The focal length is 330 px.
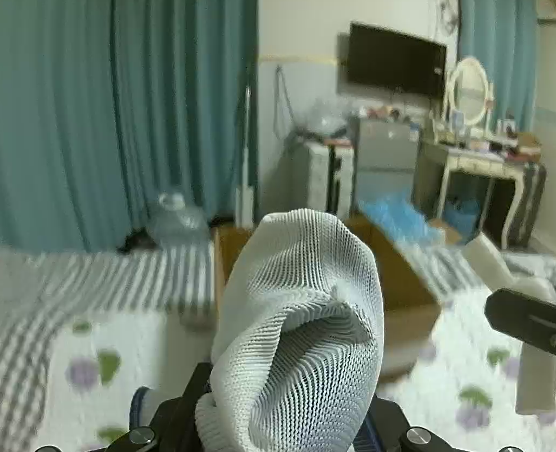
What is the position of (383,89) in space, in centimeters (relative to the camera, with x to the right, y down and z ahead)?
(67.5, -91.9, 200.2)

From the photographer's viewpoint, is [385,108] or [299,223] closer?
[299,223]

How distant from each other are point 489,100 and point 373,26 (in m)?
1.00

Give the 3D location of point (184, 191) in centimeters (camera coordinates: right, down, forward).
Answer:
(-59.6, -23.8, 210.1)

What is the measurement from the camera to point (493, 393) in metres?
0.28

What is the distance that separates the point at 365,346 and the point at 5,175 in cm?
115.5

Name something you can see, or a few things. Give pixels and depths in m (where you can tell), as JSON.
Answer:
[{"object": "box", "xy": [405, 298]}, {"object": "pale blue knit sock", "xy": [297, 357], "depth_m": 0.077}]

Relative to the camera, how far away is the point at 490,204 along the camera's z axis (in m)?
2.23

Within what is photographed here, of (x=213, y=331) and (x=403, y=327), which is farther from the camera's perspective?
(x=213, y=331)

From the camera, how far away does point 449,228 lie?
1793 millimetres

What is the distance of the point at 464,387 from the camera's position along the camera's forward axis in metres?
0.28

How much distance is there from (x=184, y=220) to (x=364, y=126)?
41.94 inches

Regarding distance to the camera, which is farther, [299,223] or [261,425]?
[299,223]

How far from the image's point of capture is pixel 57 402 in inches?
9.24

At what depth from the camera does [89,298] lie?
367 mm

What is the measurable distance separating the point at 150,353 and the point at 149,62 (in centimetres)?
197.8

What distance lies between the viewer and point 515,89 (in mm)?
1969

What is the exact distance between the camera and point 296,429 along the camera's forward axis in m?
0.06
